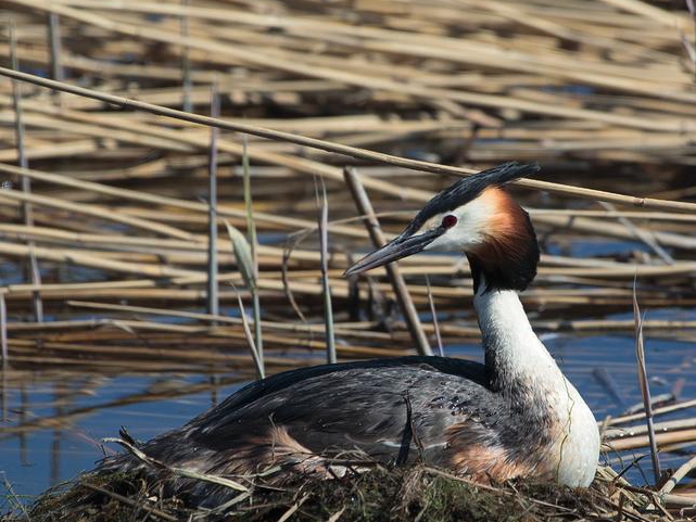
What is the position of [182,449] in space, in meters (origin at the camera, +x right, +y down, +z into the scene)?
(-0.47, 0.54, 8.78)

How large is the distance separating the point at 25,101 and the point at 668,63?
3.92 m

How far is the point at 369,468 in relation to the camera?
8.29 metres

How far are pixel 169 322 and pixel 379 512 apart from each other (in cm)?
564

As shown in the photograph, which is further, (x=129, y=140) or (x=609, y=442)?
(x=129, y=140)

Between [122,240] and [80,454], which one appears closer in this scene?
[80,454]

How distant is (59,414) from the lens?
11674 millimetres

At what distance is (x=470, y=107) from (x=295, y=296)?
3939 millimetres

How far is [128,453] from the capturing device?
873 centimetres

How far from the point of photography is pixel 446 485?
811 centimetres

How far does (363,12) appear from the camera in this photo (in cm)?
1817

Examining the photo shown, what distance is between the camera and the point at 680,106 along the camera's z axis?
17.0 meters

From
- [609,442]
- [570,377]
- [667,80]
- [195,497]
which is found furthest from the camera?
[667,80]

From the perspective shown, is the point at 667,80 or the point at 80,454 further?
the point at 667,80

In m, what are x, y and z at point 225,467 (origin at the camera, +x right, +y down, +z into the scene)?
(-0.34, 0.57, 8.58)

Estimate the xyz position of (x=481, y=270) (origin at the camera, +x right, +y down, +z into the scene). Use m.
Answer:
(0.41, 0.03, 9.42)

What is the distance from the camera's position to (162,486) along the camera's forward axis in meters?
8.29

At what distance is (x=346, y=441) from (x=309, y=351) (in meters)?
4.30

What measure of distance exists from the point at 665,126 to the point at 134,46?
10.8 feet

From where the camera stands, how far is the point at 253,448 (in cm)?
860

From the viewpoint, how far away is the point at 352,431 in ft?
28.3

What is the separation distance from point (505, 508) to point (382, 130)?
29.4ft

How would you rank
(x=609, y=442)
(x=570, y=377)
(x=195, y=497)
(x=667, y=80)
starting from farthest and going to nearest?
(x=667, y=80) → (x=570, y=377) → (x=609, y=442) → (x=195, y=497)
